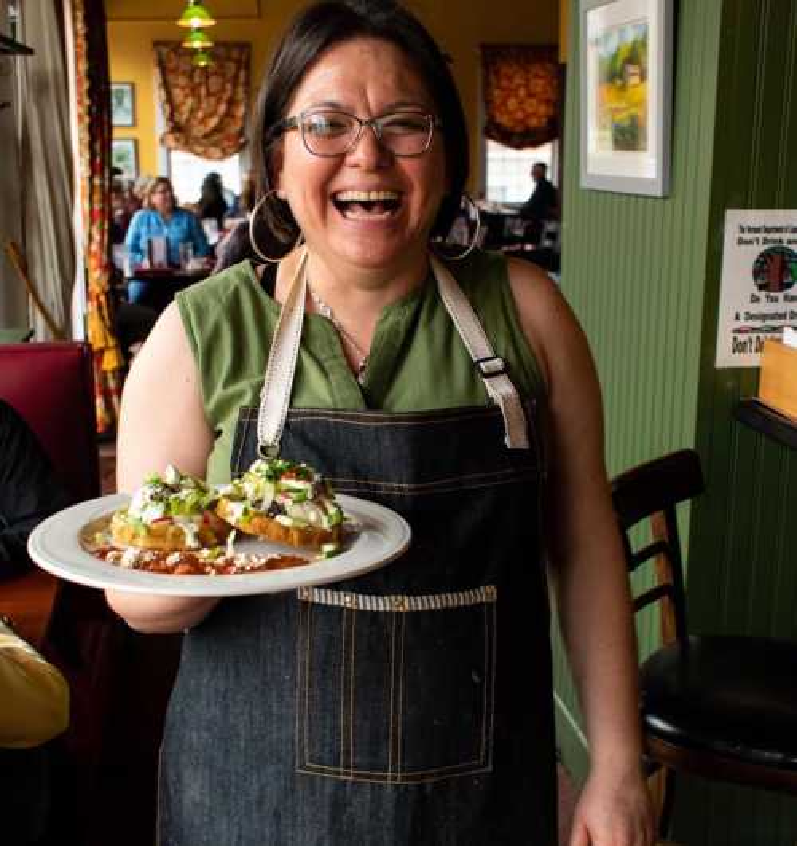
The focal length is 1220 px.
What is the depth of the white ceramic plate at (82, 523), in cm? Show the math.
Endpoints: (26, 545), (405, 549)
Actual span ≈ 34.4 cm
Apparent span = √((405 − 26)² + (549 − 545)²) = 379 px
Depth = focal length × actual span ÷ apparent span = 1220 × 34.4 ÷ 379 = 110.7 cm
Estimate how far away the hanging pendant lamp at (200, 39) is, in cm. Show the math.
Endpoints: (183, 41), (212, 41)
Actual span ≈ 30.0 cm
Apparent span = 212 − 183 = 29 px
Depth = focal length × actual span ÷ apparent span = 1220 × 30.0 ÷ 29 = 1262.1 cm
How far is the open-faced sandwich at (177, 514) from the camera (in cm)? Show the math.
Endpoints: (109, 530), (230, 530)
Actual span ≈ 12.0 cm
Apparent span = 230 − 109 = 121 px
Depth = focal length × actual span ÷ apparent span = 1220 × 12.0 ÷ 121 = 121.0 cm
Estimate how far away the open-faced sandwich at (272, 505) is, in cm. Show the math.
Endpoints: (216, 491), (345, 517)
Actual span ≈ 12.9 cm
Apparent span = √((345 − 216)² + (517 − 491)²) = 132 px
Depth = focal length × actual span ÷ apparent span = 1220 × 12.9 ÷ 132 = 119.2 cm
